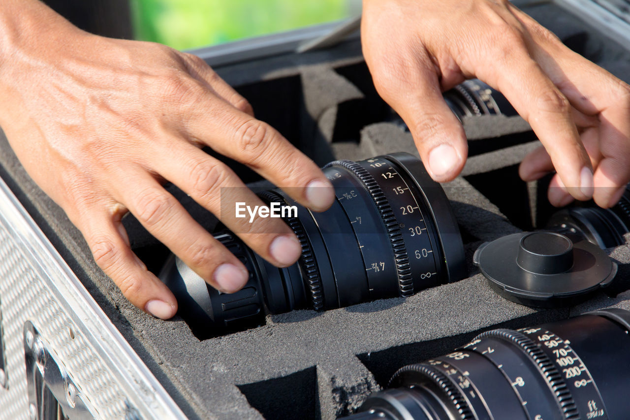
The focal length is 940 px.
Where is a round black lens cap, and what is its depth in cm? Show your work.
Location: (544, 267)
Edges: (474, 262), (616, 272)
Apparent size = √((616 - 474)² + (272 - 262)²) = 142 px
Real size ≈ 7.4 cm
Depth = focal length × real size / apparent size = 940 × 7.4 / 142 = 49.0 cm
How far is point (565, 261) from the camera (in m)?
0.484
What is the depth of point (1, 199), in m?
0.560
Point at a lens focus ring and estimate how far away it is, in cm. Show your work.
Location: (387, 223)
Edges: (356, 163), (413, 292)
Apparent size = √((413 - 356)² + (292 - 163)²) = 141 px
Real size ≈ 7.5 cm
Depth = focal length × real size / apparent size = 940 × 7.5 / 141 = 50.0 cm
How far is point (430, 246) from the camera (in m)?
0.501
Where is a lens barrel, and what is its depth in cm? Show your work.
Location: (338, 249)
Edges: (179, 309), (449, 206)
Apparent size = √((449 - 179)² + (309 - 206)²) = 289 px
Real size ≈ 15.2 cm
Depth = focal length × real size / apparent size = 940 × 15.2 / 289 = 49.4 cm
